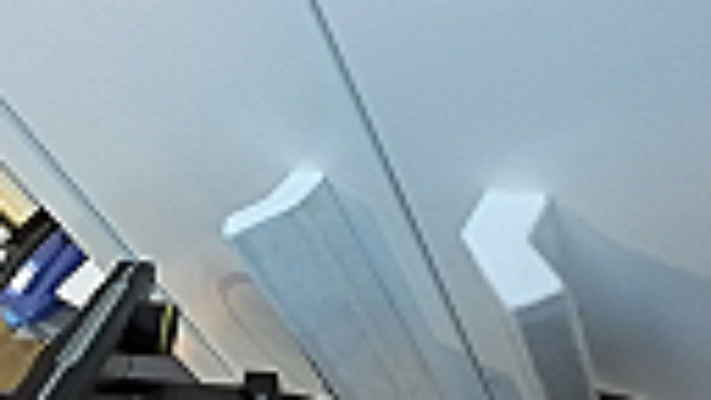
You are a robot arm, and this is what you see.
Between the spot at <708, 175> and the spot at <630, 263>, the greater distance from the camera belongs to the spot at <630, 263>.
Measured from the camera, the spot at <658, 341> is 4.5 inches away.
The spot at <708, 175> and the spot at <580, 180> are 0.8 inches apart.
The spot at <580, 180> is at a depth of 3.9 inches.
